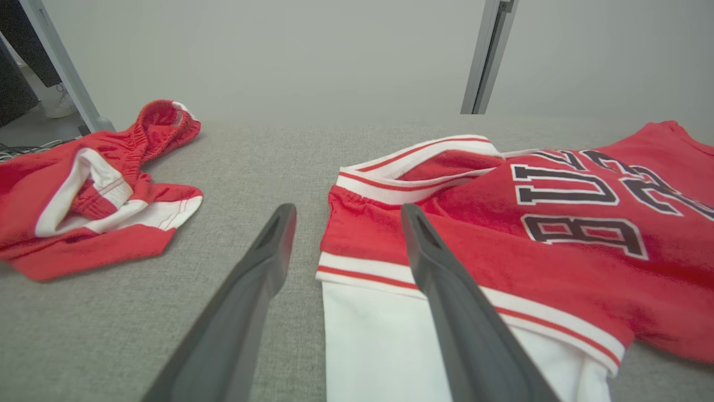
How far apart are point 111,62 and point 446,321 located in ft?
2.98

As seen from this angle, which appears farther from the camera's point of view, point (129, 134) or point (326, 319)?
point (129, 134)

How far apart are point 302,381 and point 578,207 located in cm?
19.2

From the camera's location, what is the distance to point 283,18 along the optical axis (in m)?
0.57

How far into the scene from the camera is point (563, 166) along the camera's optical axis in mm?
186

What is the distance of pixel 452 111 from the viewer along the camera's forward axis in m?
0.68

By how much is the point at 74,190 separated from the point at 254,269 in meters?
0.21

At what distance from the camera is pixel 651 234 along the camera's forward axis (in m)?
0.16

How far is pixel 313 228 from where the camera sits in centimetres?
20.6

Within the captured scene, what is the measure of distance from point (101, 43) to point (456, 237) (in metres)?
0.88

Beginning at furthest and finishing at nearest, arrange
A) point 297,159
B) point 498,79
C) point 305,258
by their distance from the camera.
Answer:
1. point 498,79
2. point 297,159
3. point 305,258

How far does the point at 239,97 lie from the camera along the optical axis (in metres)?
0.68

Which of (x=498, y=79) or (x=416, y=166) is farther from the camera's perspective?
(x=498, y=79)

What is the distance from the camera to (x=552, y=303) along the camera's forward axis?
0.15 meters

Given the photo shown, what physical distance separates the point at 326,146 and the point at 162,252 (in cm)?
18.4

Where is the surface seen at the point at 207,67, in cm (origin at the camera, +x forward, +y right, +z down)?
(63.4, -35.3, -30.2)

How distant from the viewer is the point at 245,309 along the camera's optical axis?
6.8cm

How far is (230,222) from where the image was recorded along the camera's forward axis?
0.21 meters

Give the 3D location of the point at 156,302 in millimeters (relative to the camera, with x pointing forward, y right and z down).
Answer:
(164, -123, 66)

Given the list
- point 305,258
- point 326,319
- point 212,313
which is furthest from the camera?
point 305,258

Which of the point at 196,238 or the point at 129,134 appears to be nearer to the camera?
the point at 196,238

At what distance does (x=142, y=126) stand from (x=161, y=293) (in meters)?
0.23

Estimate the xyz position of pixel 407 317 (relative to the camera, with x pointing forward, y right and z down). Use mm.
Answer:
(153, 29, 69)
